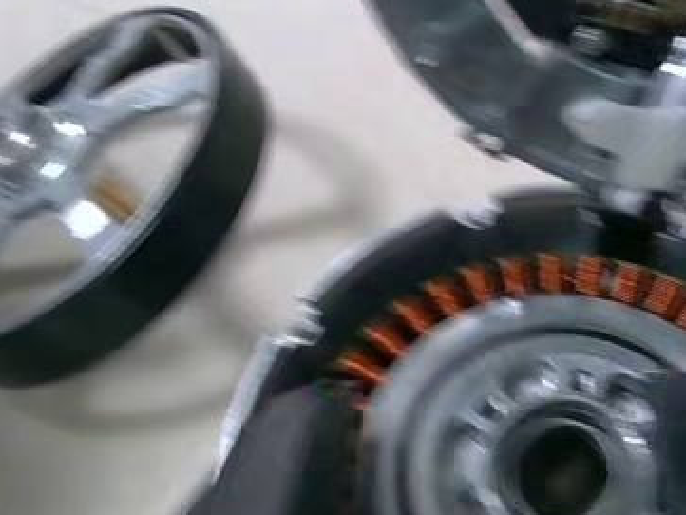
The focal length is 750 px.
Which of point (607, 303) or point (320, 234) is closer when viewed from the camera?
point (607, 303)

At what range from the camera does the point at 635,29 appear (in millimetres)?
104

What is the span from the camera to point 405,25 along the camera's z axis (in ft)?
0.371

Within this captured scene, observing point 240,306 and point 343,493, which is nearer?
point 343,493

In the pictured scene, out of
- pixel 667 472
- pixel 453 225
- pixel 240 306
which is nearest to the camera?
pixel 667 472

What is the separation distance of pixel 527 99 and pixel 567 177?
0.014m

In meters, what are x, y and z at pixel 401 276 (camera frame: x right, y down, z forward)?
(0.010, 0.003, 0.123)

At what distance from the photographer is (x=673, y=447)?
3.41 inches

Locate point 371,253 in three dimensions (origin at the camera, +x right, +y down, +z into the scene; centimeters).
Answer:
(0.5, 0.0, 12.4)

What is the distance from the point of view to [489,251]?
0.406ft

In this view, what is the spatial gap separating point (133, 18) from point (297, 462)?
12.8 centimetres

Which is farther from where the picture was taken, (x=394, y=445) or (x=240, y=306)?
(x=240, y=306)

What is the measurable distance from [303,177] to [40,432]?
0.276ft

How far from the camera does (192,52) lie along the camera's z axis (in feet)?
0.543

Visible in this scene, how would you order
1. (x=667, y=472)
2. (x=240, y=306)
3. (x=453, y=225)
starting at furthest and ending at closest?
(x=240, y=306), (x=453, y=225), (x=667, y=472)

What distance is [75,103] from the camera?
0.162 metres

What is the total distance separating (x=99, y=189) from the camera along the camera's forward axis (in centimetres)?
15.6

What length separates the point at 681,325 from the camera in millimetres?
112

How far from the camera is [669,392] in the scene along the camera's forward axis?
9.7 cm

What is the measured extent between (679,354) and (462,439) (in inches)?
1.40

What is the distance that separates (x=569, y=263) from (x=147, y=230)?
69 millimetres

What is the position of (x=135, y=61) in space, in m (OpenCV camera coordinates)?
(-0.044, -0.042, 0.170)
